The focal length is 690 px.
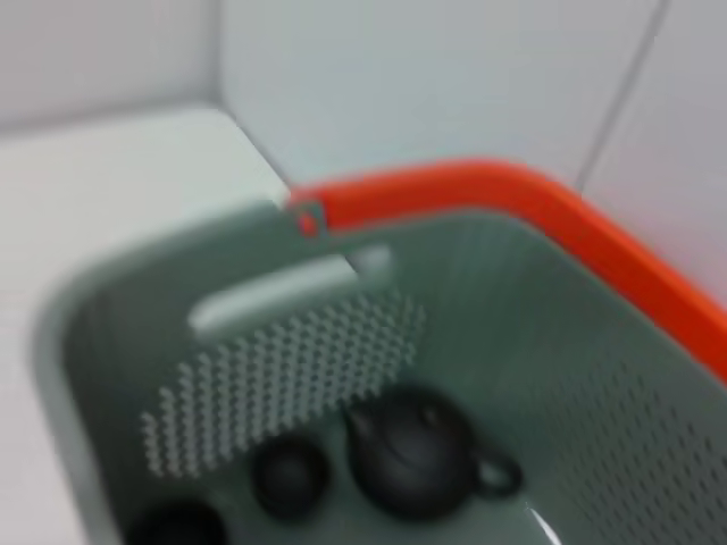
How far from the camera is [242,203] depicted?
60.6cm

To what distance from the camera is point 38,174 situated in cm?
58.5

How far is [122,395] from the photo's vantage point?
311 millimetres

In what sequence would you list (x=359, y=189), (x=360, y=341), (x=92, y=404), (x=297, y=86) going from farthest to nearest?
(x=297, y=86) > (x=360, y=341) > (x=359, y=189) > (x=92, y=404)

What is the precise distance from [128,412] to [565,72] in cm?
27.8

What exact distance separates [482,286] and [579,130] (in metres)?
0.102

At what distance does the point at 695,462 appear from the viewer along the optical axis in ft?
1.088

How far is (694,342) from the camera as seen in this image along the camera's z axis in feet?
1.053

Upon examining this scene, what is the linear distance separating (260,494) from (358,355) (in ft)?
0.320

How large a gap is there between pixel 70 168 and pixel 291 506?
368 millimetres

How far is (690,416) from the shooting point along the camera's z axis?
326 mm

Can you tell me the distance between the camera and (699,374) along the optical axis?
0.316 metres

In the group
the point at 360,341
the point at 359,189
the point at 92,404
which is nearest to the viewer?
the point at 92,404

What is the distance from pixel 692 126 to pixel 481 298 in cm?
14.5

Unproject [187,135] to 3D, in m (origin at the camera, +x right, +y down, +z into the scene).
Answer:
(-0.174, -0.134, 0.661)

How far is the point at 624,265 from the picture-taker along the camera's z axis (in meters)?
0.338

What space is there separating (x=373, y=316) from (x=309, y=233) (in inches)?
3.42

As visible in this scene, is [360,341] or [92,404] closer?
[92,404]

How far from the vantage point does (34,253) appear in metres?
0.523

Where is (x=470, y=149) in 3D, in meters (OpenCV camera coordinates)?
(0.064, -0.081, 0.441)

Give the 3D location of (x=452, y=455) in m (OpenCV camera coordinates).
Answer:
(0.048, 0.105, 0.402)

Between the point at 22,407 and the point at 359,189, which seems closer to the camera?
the point at 359,189
